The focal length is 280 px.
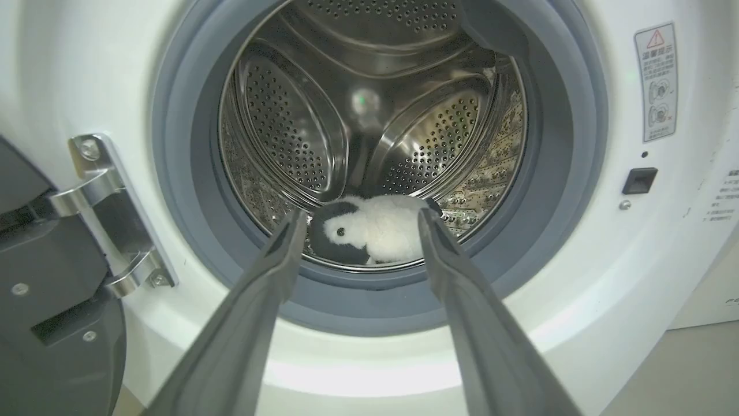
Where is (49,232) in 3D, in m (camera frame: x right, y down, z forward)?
(-0.198, 0.019, 0.169)

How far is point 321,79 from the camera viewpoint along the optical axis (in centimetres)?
54.3

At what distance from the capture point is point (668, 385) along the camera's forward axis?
0.493m

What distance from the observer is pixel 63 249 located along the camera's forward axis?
177 millimetres

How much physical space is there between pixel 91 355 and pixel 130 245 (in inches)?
3.34

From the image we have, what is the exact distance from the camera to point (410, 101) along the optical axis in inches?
22.41

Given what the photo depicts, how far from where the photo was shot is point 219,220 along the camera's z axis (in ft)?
0.840

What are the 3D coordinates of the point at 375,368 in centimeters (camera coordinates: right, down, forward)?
(1.3, 19.5, 32.8)

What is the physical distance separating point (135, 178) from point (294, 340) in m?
0.216

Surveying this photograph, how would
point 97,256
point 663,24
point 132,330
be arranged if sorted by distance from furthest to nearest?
point 132,330 > point 97,256 > point 663,24

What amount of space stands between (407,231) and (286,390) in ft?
0.836

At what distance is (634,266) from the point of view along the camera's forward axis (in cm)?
24.5

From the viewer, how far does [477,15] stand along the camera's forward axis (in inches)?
7.74

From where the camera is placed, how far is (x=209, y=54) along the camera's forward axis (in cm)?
17.0

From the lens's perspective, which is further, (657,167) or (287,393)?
(287,393)

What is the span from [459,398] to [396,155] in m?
0.450

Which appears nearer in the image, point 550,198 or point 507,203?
point 550,198
